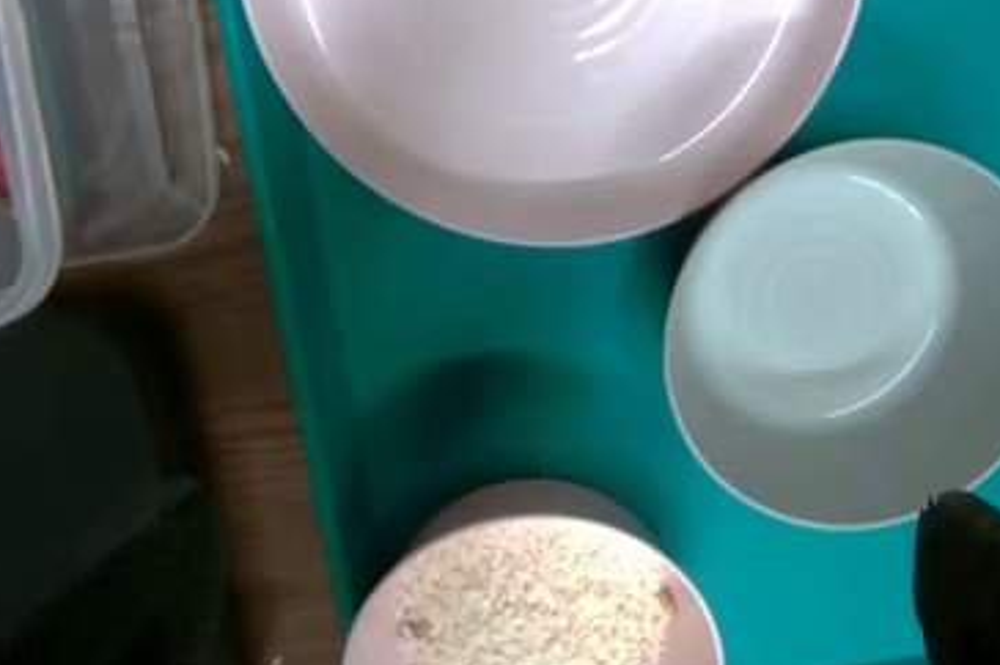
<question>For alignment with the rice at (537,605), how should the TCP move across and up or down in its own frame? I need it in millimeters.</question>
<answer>The in-plane displacement from the gripper axis to the rice at (537,605) amounts to 12 mm left and 192 mm down.</answer>
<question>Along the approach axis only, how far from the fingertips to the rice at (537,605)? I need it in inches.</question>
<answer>Measured along the approach axis, the fingertips are short of the rice at (537,605) by 6.0 in.</answer>
